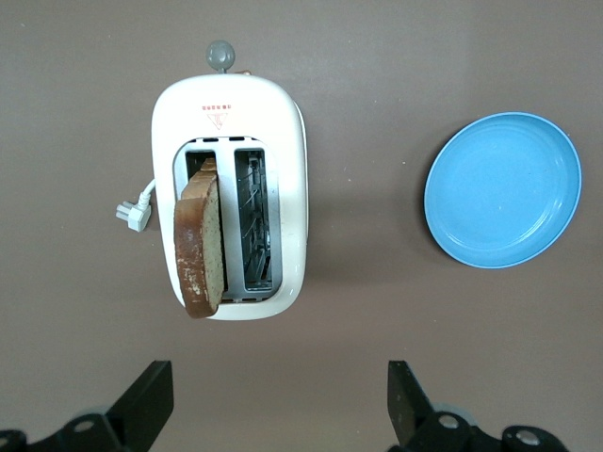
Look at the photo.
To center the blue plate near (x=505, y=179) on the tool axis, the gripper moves 11 in to the right and 4 in up.
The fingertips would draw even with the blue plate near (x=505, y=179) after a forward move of 12 in.
